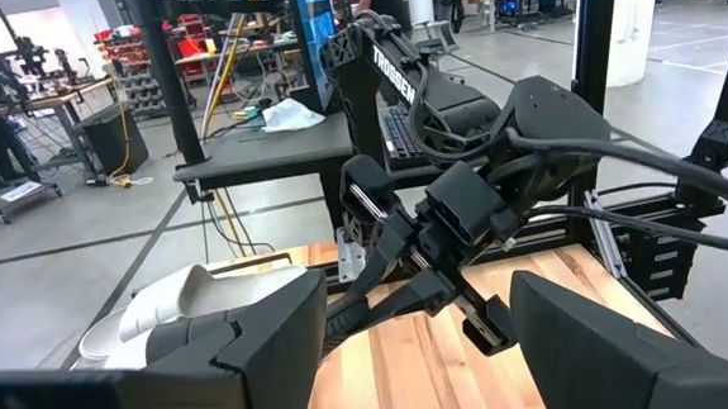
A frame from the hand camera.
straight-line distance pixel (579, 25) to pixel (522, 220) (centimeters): 46.3
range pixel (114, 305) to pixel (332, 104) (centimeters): 183.9
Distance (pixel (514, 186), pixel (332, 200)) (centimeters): 73.5
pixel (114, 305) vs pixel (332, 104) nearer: pixel (332, 104)
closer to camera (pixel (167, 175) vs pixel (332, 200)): pixel (332, 200)
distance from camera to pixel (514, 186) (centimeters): 30.1
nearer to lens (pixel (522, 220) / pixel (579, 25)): pixel (522, 220)
